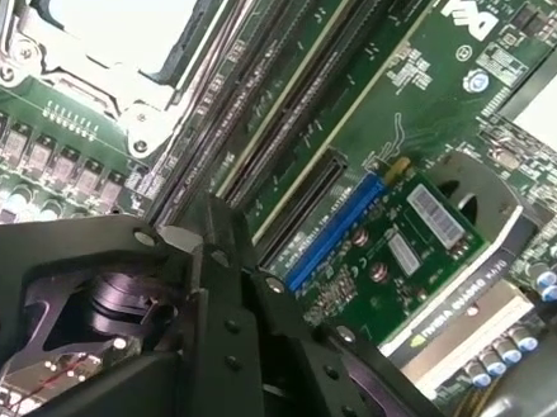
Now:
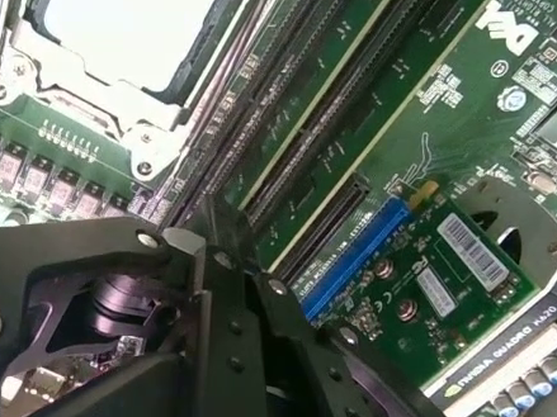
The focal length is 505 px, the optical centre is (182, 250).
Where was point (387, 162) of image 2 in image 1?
[364, 141]
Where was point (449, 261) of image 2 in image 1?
[416, 226]
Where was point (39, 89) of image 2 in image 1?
[44, 71]
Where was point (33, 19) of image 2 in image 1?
[39, 7]
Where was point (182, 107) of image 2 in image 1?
[174, 88]
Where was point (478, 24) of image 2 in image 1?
[444, 12]
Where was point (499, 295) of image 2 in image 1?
[455, 251]
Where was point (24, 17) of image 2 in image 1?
[31, 4]
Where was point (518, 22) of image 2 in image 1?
[479, 10]
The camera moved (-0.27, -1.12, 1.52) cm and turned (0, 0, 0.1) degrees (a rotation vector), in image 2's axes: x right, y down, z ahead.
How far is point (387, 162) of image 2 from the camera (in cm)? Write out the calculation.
Match in image 1: (364, 141)
Lens distortion: small
Corrected for the turn = (364, 141) rotated by (0, 0, -0.1) degrees = (364, 141)
Shift in x = 364 - 387 = -23 px
Pixels from centre = 364 - 182 = 182 px
Depth = (focal length * move right - pixels from centre * move ahead) / shift = (505 * (-0.27) - 182 * 1.52) / (-23) = (-136.35 - 276.64) / (-23) = -412.99 / (-23) = 18.0 cm
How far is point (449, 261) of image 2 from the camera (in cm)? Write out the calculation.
Match in image 1: (416, 226)
Lens distortion: small
Corrected for the turn = (416, 226) rotated by (0, 0, -0.1) degrees = (416, 226)
Shift in y = 226 - 261 = -35 px
Pixels from centre = 226 - 250 = -24 px
Depth = (focal length * move down - pixels from centre * move ahead) / shift = (505 * (-1.12) - (-24) * 1.52) / (-35) = (-565.6 - (-36.48)) / (-35) = -529.12 / (-35) = 15.1 cm
